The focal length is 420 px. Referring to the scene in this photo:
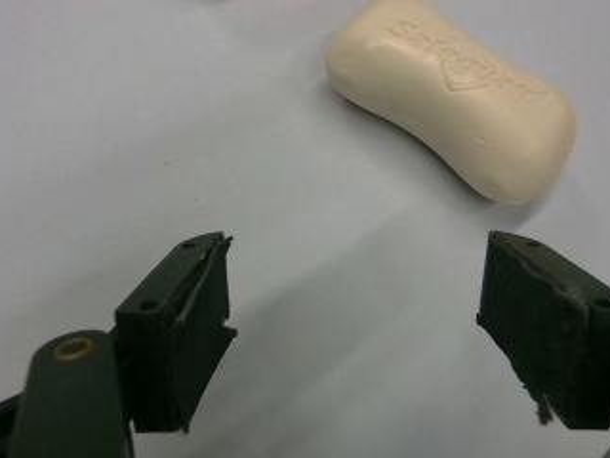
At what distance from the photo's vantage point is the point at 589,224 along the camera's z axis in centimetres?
15.4

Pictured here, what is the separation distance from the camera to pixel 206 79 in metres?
0.159

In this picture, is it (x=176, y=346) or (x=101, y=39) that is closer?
(x=176, y=346)

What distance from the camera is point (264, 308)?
13.0 centimetres

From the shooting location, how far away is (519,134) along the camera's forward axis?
0.137m

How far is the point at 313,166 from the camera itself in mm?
151

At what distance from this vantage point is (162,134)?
14.8 centimetres

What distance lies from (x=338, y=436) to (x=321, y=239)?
6.0 cm

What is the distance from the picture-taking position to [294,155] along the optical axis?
0.152m

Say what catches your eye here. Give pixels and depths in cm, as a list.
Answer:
- soap (452, 94): 13.9 cm

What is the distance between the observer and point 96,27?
0.163 metres

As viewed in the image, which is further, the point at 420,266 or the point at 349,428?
the point at 420,266

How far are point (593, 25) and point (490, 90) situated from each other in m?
0.114

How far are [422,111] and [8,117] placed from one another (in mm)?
142

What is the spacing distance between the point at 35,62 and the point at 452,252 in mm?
165

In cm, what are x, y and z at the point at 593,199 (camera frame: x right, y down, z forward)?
(11.5, -1.2, 15.8)

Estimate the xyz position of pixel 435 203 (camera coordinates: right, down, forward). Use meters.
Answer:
(0.048, -0.009, 0.151)

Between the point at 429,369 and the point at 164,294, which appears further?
the point at 429,369
